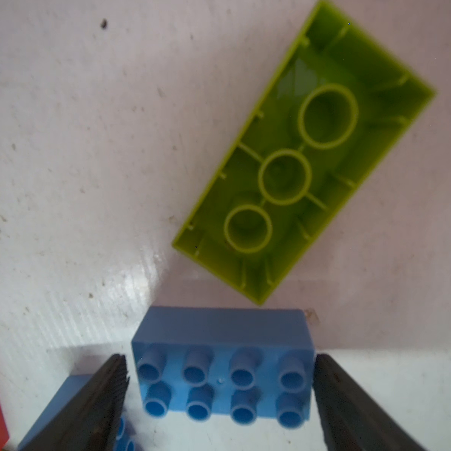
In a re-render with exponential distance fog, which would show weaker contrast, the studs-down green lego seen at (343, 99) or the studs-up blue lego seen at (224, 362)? the studs-up blue lego
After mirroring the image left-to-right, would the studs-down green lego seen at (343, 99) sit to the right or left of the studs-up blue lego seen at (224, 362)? left
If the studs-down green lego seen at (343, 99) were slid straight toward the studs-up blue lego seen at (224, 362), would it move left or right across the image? left
